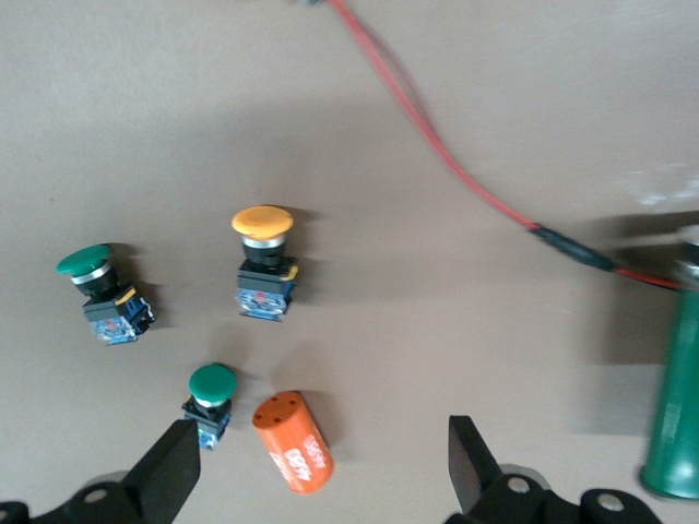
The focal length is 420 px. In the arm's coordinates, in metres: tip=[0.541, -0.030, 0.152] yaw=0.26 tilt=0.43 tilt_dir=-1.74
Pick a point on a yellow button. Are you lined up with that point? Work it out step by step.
Yellow button: pixel (265, 265)
Spot straight below the gripper: (378, 252)
Offset right in the image ~ -0.074 m
Offset up in the image ~ -0.002 m
Image right, in the arm's axes = (cos(yaw), sin(yaw)) = (cos(0.26), sin(0.26)) = (0.966, 0.257)
Image up, in the arm's axes = (-sin(yaw), cos(yaw)) = (-0.257, 0.966)
Move = offset right * image right + offset up * image up = -0.074 * (0.966, 0.257) + (-0.002) * (-0.257, 0.966) = (-0.071, -0.021) m
Target = tip + move = (0.541, -0.030) + (-0.071, -0.021) = (0.470, -0.051) m
Length of the move = sqrt((-0.071)**2 + (-0.021)**2) = 0.074 m
Lined up (within 0.02 m)? 0.074 >= 0.02, so no
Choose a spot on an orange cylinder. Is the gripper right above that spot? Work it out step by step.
Orange cylinder: pixel (293, 441)
Spot straight below the gripper: (378, 252)
Offset right in the image ~ -0.065 m
Offset up in the image ~ -0.161 m
Image right, in the arm's axes = (cos(yaw), sin(yaw)) = (cos(0.26), sin(0.26)) = (0.966, 0.257)
Image up, in the arm's axes = (-sin(yaw), cos(yaw)) = (-0.257, 0.966)
Move = offset right * image right + offset up * image up = -0.065 * (0.966, 0.257) + (-0.161) * (-0.257, 0.966) = (-0.021, -0.172) m
Target = tip + move = (0.541, -0.030) + (-0.021, -0.172) = (0.520, -0.202) m
Length of the move = sqrt((-0.021)**2 + (-0.172)**2) = 0.173 m
Lined up (within 0.02 m)? 0.173 >= 0.02, so no
